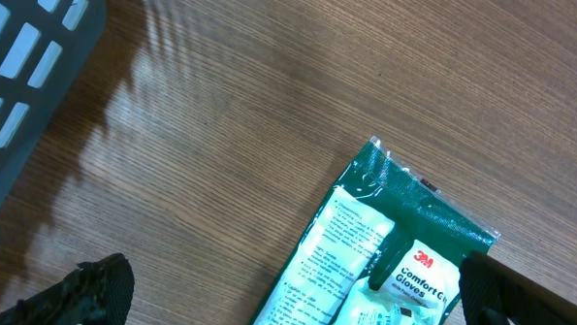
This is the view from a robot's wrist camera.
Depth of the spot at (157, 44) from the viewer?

Maybe 23.0 cm.

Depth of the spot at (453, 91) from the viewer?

Maybe 25.8 cm.

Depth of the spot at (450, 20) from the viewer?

Maybe 25.9 cm.

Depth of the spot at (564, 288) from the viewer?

Maybe 26.6 cm.

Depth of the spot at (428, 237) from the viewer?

Maybe 23.8 cm.

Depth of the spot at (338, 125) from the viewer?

Maybe 24.5 cm.

